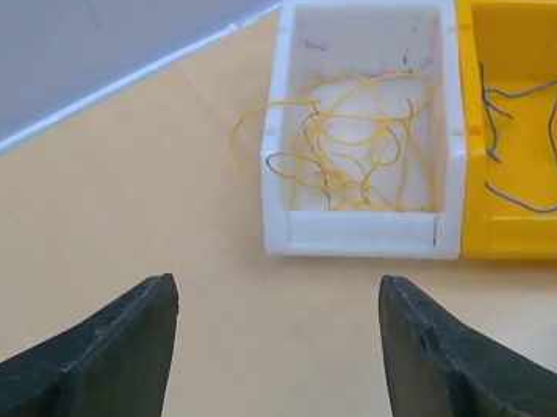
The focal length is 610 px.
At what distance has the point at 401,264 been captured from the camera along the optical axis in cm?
40.4

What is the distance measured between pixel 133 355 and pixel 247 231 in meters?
0.316

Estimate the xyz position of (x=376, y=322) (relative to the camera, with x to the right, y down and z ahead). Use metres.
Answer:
(0.062, 0.072, 0.385)

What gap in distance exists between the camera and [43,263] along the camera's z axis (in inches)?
17.03

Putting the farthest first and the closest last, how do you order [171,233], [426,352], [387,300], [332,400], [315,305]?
[171,233] → [315,305] → [332,400] → [387,300] → [426,352]

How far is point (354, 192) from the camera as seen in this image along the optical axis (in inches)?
17.07

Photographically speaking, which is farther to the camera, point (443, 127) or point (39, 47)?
point (39, 47)

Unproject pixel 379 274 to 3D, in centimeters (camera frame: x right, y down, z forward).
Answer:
(6.7, 4.3, 40.2)

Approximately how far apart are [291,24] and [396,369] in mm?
342

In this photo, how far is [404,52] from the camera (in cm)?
46.2

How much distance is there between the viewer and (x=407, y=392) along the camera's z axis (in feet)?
0.365

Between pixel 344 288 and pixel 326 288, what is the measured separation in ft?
0.040

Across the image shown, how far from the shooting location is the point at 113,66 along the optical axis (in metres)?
0.509

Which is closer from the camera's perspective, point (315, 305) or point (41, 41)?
point (315, 305)

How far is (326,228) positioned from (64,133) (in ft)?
0.790

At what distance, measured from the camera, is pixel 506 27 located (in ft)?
1.402

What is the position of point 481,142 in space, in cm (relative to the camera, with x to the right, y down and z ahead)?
(11.9, -3.8, 35.6)

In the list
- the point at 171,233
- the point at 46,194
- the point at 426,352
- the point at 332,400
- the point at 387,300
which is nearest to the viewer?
the point at 426,352

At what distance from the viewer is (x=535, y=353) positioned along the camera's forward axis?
0.363 meters

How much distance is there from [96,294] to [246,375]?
0.119 meters

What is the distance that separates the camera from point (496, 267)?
39.5cm

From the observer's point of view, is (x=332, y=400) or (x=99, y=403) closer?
(x=99, y=403)

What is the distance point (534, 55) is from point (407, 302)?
38.5 centimetres
